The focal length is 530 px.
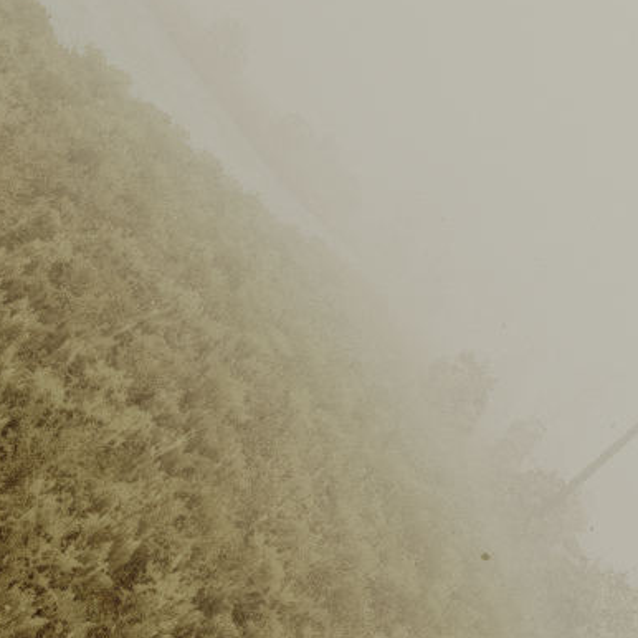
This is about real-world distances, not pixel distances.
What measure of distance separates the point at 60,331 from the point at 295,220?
715 inches

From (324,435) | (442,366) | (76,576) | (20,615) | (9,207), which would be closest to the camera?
(20,615)

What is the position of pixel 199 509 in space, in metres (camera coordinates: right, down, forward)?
(-1.07, 1.72, 5.04)

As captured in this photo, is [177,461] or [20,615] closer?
[20,615]

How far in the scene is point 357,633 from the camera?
5.98 m

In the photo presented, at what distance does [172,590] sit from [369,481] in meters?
5.61

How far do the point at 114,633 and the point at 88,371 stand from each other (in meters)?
2.06

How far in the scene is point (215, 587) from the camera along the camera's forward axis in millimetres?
4717

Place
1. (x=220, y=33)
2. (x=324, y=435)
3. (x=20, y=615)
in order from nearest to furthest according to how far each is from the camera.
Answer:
1. (x=20, y=615)
2. (x=324, y=435)
3. (x=220, y=33)

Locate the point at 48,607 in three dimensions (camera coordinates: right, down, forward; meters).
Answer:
(-1.73, 1.85, 3.68)

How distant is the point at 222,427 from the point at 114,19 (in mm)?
16209

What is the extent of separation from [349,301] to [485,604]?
9.82 m

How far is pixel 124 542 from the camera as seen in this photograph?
4.27 metres

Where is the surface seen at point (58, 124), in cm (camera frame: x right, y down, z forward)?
(-348, -264, 716)

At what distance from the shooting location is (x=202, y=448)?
19.3ft

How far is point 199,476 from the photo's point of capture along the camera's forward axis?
5425mm

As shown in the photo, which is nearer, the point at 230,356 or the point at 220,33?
the point at 230,356

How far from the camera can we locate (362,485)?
354 inches

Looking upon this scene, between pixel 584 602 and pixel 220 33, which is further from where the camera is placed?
pixel 220 33

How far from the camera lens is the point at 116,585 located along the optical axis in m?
4.33

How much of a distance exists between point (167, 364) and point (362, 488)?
14.8ft

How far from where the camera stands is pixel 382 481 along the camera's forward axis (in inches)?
393
